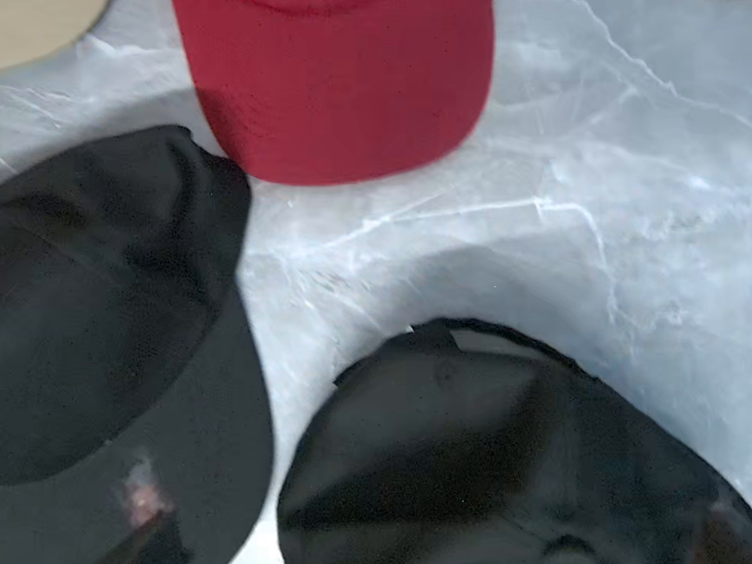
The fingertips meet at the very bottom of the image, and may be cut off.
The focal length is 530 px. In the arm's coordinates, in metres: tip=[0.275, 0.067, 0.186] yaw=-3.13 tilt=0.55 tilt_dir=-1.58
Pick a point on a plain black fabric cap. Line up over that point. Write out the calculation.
Plain black fabric cap: pixel (490, 501)
Where the gripper would land: (440, 412)
Gap right in the picture ≈ 0.016 m
Gap up in the picture ≈ -0.021 m
Picture right, in the arm's axes = (cos(yaw), sin(yaw)) = (cos(-3.13), sin(-3.13)) = (-1.000, -0.012)
Picture up, in the arm's axes = (-sin(yaw), cos(yaw)) = (0.012, -1.000)
Move = gap right × picture right + gap up × picture up = 0.016 × (-1.000, -0.012) + (-0.021) × (0.012, -1.000) = (-0.016, 0.021) m
New position = tip + move = (0.275, 0.067) + (-0.016, 0.021) = (0.259, 0.088) m
Distance to move = √((-0.016)² + 0.021²) = 0.026 m
Lined up before the move (within 0.02 m)? 0.026 ≥ 0.02, so no
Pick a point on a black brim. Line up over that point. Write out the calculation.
Black brim: pixel (12, 540)
Where the gripper would land: (440, 412)
Gap right in the picture ≈ -0.207 m
Gap up in the picture ≈ -0.071 m
Picture right, in the arm's axes = (cos(yaw), sin(yaw)) = (cos(-3.13), sin(-3.13)) = (-1.000, -0.012)
Picture up, in the arm's axes = (-sin(yaw), cos(yaw)) = (0.012, -1.000)
Move = gap right × picture right + gap up × picture up = -0.207 × (-1.000, -0.012) + (-0.071) × (0.012, -1.000) = (0.206, 0.073) m
New position = tip + move = (0.275, 0.067) + (0.206, 0.073) = (0.481, 0.140) m
Distance to move = √(0.206² + 0.073²) = 0.219 m
Lined up before the move (within 0.02 m)? 0.219 ≥ 0.02, so no
